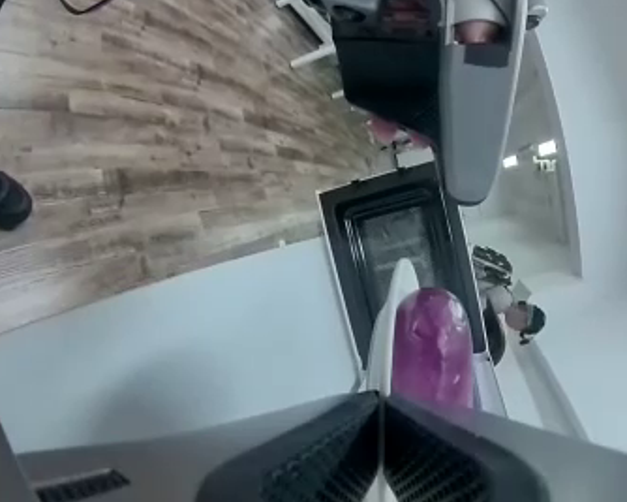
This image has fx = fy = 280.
Input: Which object has the greater depth, the spot at (x=597, y=143) or the spot at (x=346, y=275)?
Output: The spot at (x=597, y=143).
Input: Say whether the spot at (x=415, y=100) is located less than 6.5 cm from the camera that shot this. Return a boolean.
Output: False
Input: How far is the spot at (x=477, y=0) from me, looking through this camera?
Output: 8.8 cm.
Input: Estimate depth: the spot at (x=207, y=126).
Output: 141.0 cm.
Input: What is the Euclidean distance between the spot at (x=477, y=0) and the spot at (x=415, y=100)?
Output: 6.3 cm.
